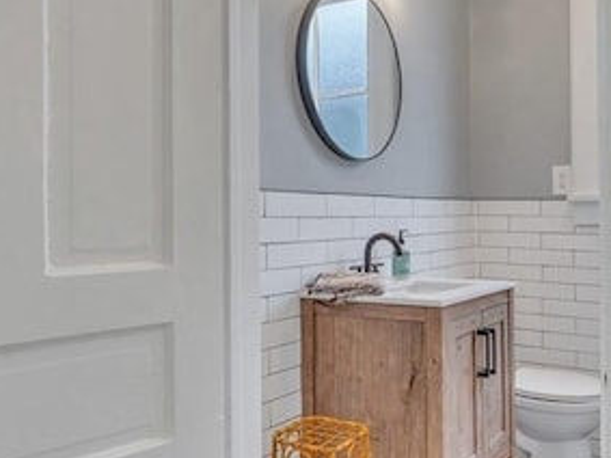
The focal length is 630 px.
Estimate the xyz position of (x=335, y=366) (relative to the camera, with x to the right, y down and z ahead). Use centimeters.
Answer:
(10, 43, 197)

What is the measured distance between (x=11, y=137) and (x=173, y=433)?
0.59 metres

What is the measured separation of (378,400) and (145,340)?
92 centimetres

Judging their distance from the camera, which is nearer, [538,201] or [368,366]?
[368,366]

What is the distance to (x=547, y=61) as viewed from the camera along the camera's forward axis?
2.88 meters

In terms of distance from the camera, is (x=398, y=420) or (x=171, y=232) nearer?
(x=171, y=232)

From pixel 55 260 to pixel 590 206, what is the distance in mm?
2384

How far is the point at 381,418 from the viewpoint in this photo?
1.87 meters

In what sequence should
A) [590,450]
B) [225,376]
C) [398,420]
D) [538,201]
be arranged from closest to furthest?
1. [225,376]
2. [398,420]
3. [590,450]
4. [538,201]

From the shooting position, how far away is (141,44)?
1171 millimetres

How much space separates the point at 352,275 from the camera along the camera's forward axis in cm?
203

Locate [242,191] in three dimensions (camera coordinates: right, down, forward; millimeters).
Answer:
(-123, -78, 1324)

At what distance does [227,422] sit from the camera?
1294 millimetres

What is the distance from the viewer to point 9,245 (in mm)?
1010

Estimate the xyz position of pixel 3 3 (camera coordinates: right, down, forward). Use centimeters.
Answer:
(-45, -34, 101)

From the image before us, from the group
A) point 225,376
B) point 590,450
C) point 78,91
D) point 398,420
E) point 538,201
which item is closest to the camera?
point 78,91

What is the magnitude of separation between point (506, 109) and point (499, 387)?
4.86 feet

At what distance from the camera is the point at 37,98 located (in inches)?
41.1

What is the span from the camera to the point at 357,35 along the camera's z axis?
2322mm

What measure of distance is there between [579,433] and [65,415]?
193 centimetres

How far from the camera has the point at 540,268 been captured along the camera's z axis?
2.88 m

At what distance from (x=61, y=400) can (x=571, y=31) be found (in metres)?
2.64

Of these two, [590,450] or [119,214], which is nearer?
[119,214]
